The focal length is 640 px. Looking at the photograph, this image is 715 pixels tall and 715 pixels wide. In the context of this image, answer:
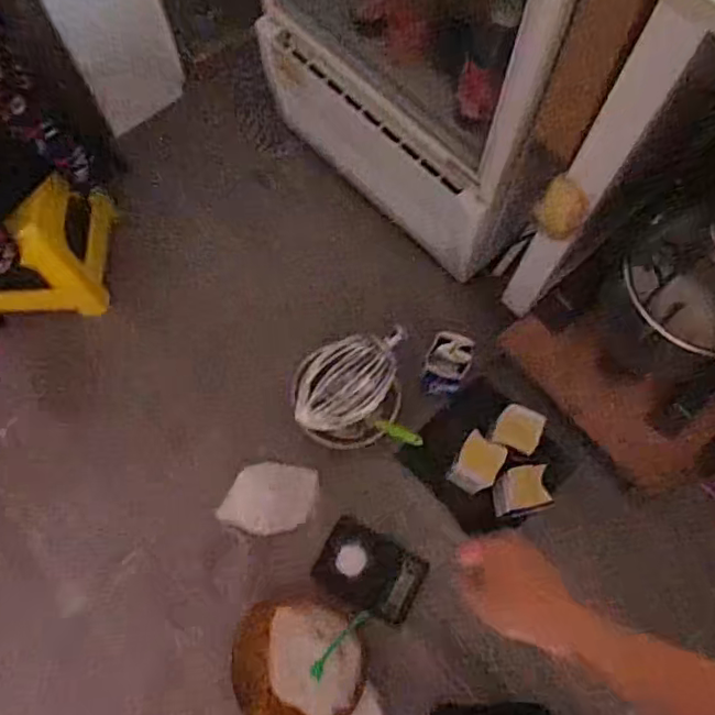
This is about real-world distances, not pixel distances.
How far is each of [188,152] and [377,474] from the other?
99.3 centimetres

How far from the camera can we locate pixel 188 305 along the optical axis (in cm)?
157.8

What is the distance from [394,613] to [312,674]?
18.5 centimetres

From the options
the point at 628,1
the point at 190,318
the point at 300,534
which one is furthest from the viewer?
the point at 190,318

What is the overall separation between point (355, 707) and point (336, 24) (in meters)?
1.254

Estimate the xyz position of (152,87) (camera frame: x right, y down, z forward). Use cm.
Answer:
(-50.7, -66.7, 156.9)

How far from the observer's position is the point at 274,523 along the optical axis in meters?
1.268

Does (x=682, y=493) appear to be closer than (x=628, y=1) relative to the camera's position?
No

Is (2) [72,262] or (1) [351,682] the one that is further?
(2) [72,262]

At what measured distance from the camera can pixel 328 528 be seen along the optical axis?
1.257 m

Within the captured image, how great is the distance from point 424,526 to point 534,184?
66.5cm

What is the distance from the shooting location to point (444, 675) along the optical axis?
3.861 feet

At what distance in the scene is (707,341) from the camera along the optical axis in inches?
42.14

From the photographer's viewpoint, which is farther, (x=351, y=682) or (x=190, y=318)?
(x=190, y=318)

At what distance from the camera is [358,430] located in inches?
49.43

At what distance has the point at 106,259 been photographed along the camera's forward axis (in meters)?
1.429

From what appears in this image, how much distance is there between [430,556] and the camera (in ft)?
4.024

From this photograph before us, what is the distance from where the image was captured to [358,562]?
1.237 meters

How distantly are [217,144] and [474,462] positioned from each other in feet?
3.570

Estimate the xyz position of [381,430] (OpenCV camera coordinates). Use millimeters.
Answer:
(46, 144, 1246)

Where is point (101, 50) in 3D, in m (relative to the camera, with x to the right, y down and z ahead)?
(-0.590, -0.709, 1.465)

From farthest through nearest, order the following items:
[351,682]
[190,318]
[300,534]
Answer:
[190,318] → [300,534] → [351,682]

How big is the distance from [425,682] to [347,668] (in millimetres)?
149
